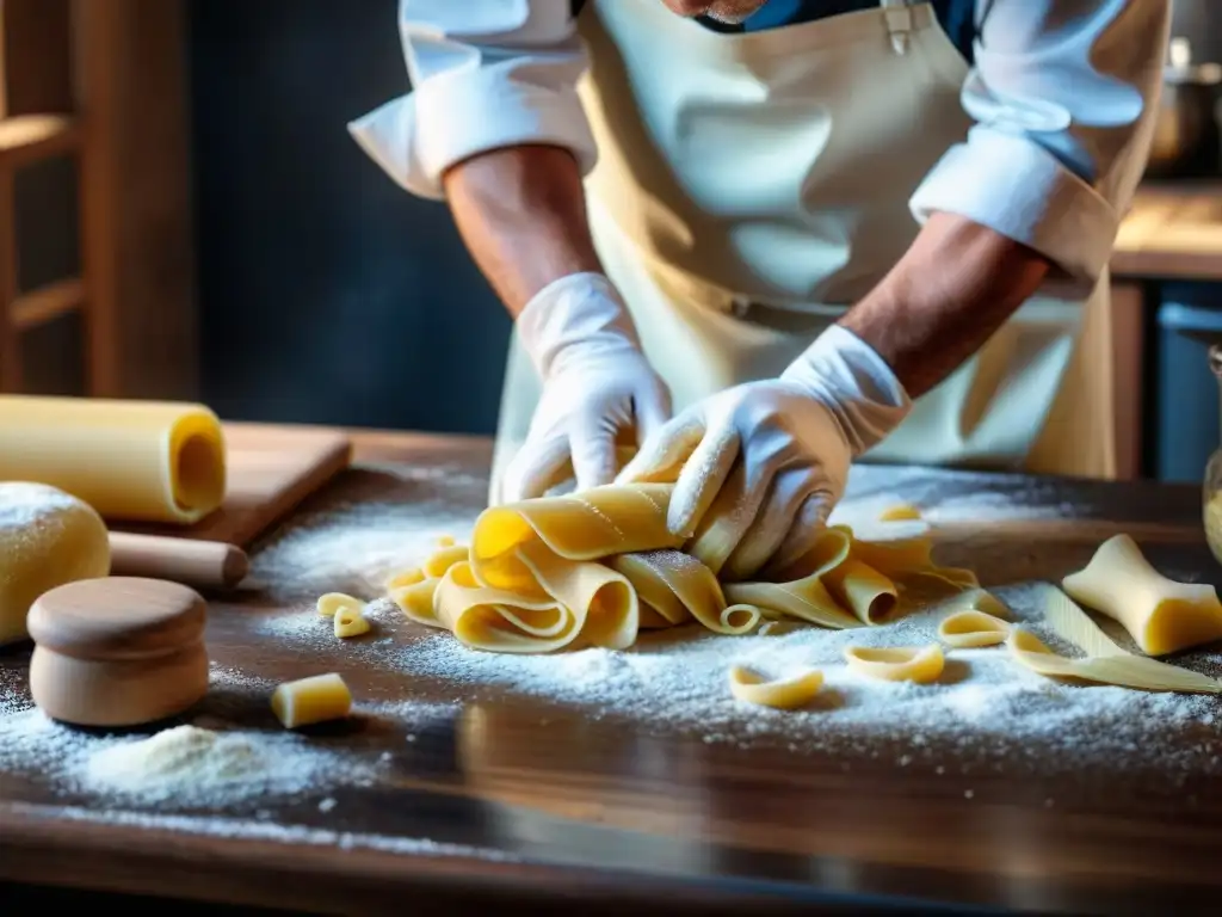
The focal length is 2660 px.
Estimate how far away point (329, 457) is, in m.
1.810
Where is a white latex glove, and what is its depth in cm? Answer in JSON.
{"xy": [772, 455], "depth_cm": 154.5}
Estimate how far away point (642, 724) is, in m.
1.358
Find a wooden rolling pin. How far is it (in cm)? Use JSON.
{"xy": [179, 560], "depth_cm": 155.7}
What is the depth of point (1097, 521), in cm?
170.6
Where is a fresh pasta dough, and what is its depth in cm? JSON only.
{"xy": [637, 577], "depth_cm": 149.6}
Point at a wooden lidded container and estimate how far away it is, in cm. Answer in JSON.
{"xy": [117, 651], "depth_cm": 132.2}
